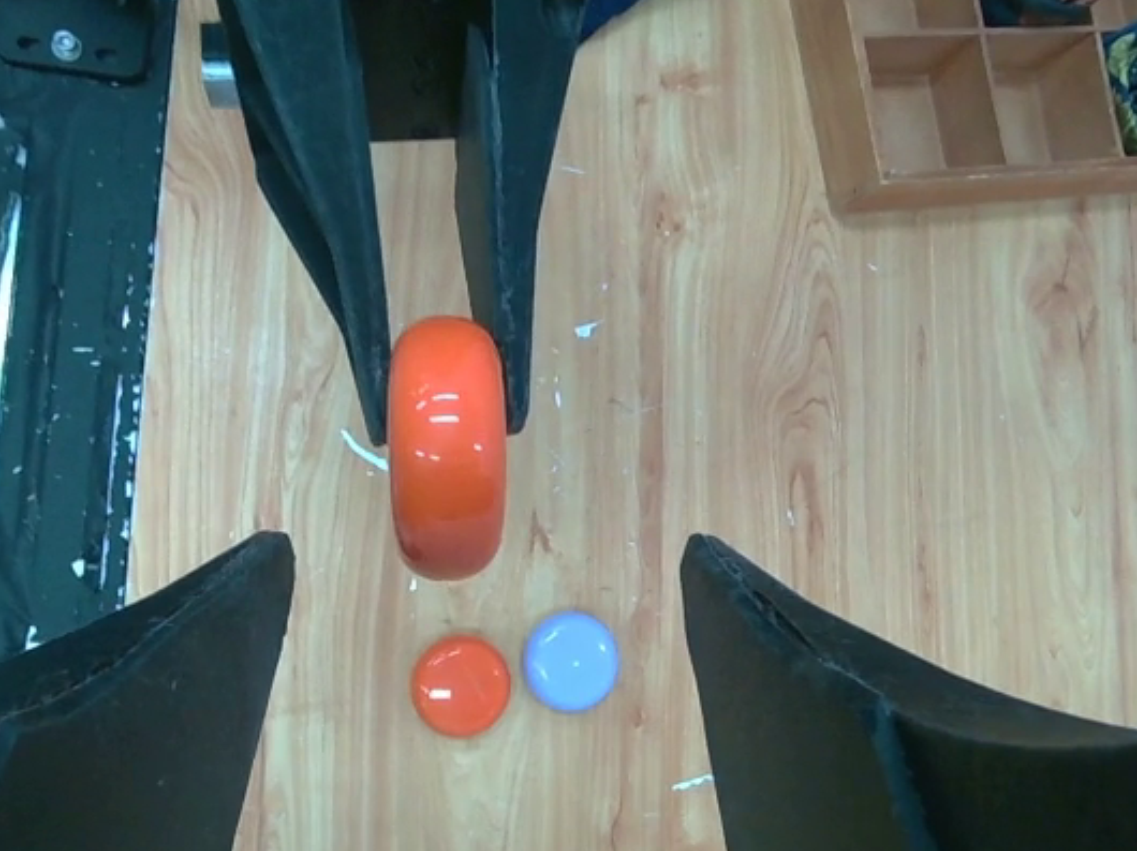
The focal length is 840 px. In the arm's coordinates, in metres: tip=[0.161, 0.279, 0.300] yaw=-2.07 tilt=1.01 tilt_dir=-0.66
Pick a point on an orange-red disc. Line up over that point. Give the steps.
Orange-red disc: at (460, 687)
Where the gripper would land: (482, 556)
Gap right in the image ≈ 0.044 m (measured parallel to the ground, though from here the point appears left of the landing spot)
Gap up in the image ≈ -0.065 m
Image right, in the arm's axes = (cos(yaw), sin(yaw)) = (cos(-2.07), sin(-2.07)) = (-0.479, -0.878)
Image up, in the arm's axes = (-sin(yaw), cos(yaw)) = (0.878, -0.479)
Move = gap right * image right + gap up * image up = 0.044 * (-0.479, -0.878) + (-0.065) * (0.878, -0.479) = (-0.078, -0.007) m
Goal = tip + move = (0.161, 0.279) + (-0.078, -0.007) = (0.083, 0.272) m
Length of the move = sqrt((-0.078)^2 + (-0.007)^2) = 0.078 m
Already lined up (within 0.02 m)? 0.078 >= 0.02, so no
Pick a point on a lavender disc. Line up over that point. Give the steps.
Lavender disc: at (571, 661)
Where the gripper would land: (482, 556)
Gap right in the image ≈ 0.101 m
Gap up in the image ≈ -0.054 m
Image right, in the arm's axes = (cos(yaw), sin(yaw)) = (cos(-2.07), sin(-2.07)) = (-0.479, -0.878)
Image up, in the arm's axes = (-sin(yaw), cos(yaw)) = (0.878, -0.479)
Move = gap right * image right + gap up * image up = 0.101 * (-0.479, -0.878) + (-0.054) * (0.878, -0.479) = (-0.096, -0.063) m
Goal = tip + move = (0.161, 0.279) + (-0.096, -0.063) = (0.065, 0.216) m
Length of the move = sqrt((-0.096)^2 + (-0.063)^2) = 0.115 m
Already lined up (within 0.02 m)? 0.115 >= 0.02, so no
